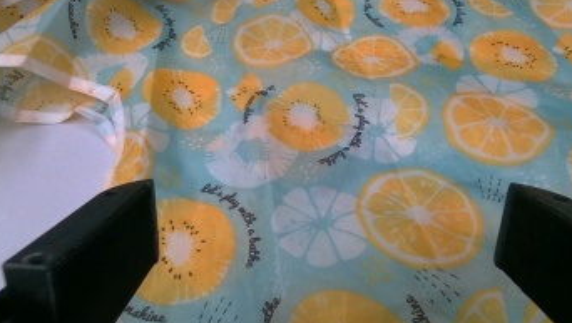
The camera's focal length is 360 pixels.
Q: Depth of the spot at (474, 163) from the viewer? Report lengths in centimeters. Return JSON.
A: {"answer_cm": 17}
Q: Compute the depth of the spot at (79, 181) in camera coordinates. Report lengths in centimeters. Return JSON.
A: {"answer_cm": 19}
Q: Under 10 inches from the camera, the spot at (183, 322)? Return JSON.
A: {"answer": true}
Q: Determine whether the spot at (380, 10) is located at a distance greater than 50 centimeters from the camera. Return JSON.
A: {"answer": false}
